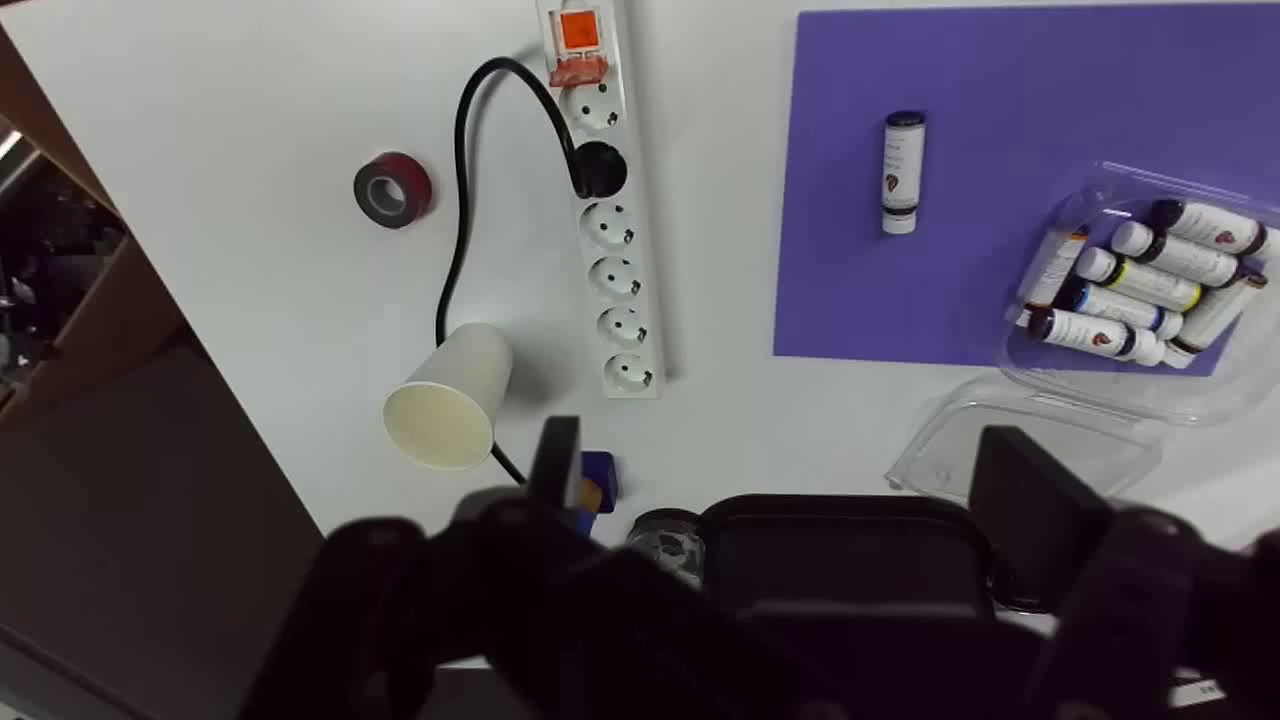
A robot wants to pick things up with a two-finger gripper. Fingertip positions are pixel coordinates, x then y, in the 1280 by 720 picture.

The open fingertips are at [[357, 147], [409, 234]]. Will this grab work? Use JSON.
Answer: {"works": true}

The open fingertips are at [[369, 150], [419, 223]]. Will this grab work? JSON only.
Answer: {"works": true}

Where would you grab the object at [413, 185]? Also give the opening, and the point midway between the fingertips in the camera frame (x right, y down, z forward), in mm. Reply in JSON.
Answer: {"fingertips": [[359, 150], [430, 223]], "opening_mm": 73, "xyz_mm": [-191, -135, 563]}

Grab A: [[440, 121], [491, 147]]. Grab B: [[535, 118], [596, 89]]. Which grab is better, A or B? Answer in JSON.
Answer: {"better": "B", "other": "off_balance"}

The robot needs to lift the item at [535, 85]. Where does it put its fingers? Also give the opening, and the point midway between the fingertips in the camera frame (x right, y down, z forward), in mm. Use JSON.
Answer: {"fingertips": [[459, 64], [493, 109]], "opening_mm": 36, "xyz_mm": [-116, -191, 507]}

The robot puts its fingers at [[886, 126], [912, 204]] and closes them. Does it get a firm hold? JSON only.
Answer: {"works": false, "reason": "too_narrow"}

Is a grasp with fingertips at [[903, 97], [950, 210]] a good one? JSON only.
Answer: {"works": false, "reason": "slips"}

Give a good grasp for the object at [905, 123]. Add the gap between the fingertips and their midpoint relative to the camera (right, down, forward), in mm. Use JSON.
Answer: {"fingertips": [[865, 172], [933, 168]], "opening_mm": 44, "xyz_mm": [174, -132, 502]}

